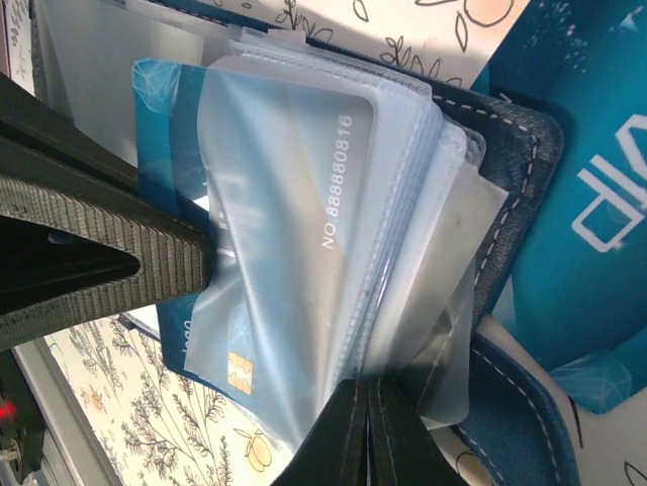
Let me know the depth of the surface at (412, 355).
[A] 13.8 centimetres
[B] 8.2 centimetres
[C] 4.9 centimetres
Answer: [B] 8.2 centimetres
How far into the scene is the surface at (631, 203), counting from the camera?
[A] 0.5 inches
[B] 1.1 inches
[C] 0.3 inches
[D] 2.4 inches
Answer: [D] 2.4 inches
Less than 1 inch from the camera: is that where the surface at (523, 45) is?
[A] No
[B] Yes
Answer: [A] No
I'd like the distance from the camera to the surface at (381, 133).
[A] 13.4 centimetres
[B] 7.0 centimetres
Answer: [B] 7.0 centimetres
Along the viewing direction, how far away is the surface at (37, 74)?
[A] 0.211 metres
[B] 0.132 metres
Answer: [A] 0.211 metres
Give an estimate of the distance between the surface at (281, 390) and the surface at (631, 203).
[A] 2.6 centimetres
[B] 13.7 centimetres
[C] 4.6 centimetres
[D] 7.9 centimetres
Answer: [D] 7.9 centimetres
